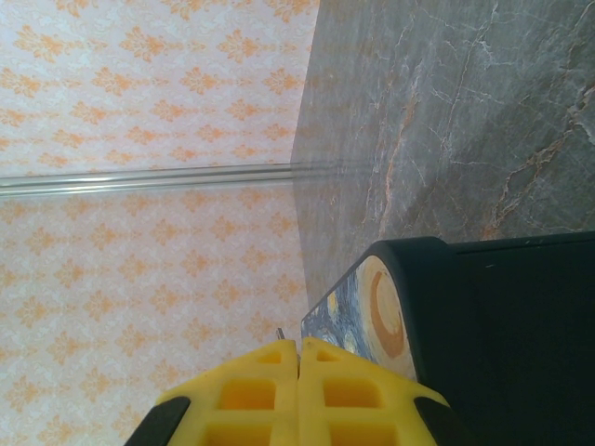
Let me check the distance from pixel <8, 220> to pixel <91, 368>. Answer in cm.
About 35.4 cm
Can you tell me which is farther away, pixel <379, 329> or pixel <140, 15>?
Pixel <140, 15>
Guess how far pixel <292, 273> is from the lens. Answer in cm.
About 77.4 cm
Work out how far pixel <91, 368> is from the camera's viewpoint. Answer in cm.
About 67.4 cm
